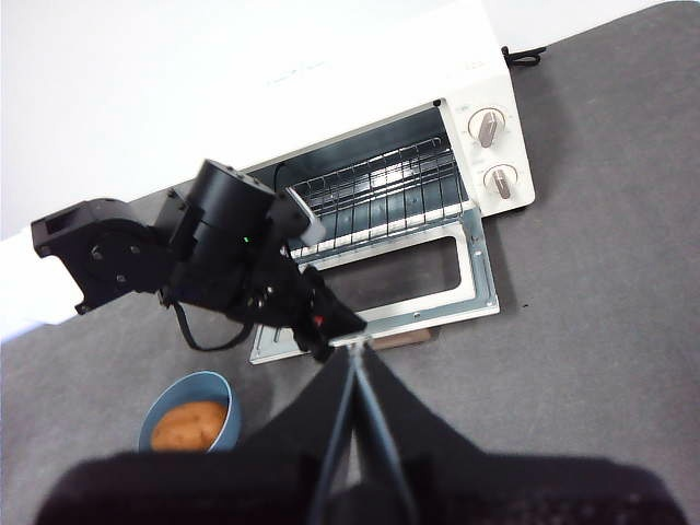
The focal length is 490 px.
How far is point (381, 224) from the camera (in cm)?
65.1
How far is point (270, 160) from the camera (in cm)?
54.5
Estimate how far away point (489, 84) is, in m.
0.477
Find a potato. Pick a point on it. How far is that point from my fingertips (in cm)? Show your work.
Where the fingertips would meet: at (358, 356), depth ≈ 13.4 cm
Potato: at (190, 426), depth ≈ 52.6 cm
Ahead = object depth − fingertip depth = 52.6 − 13.4 = 39.2 cm
Right of the fingertips ≈ -17.8 cm
Down from the fingertips ≈ 15.0 cm
Distance = √(ahead² + right² + down²) = √(39.2² + (-17.8)² + 15.0²) = 45.6 cm
